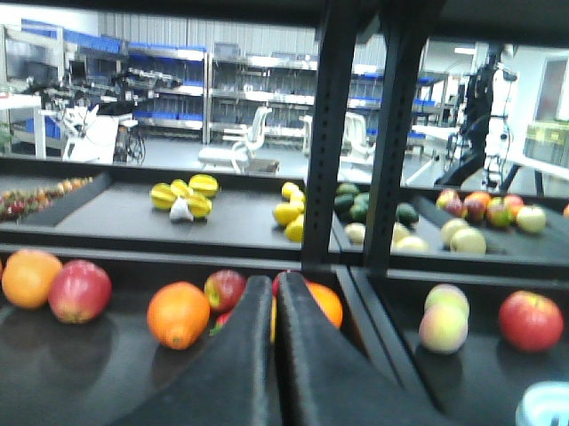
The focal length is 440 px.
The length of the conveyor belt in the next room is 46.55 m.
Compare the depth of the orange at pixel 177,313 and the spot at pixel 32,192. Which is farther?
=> the spot at pixel 32,192
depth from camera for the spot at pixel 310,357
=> 0.074 m.
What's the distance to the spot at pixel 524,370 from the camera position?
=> It's about 0.697 m away.
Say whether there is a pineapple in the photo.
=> No, there isn't.
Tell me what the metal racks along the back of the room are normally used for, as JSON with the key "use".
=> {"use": "storing and holding items"}
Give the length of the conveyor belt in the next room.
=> 46.55 m
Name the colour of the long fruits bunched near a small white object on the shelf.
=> They are yellow.
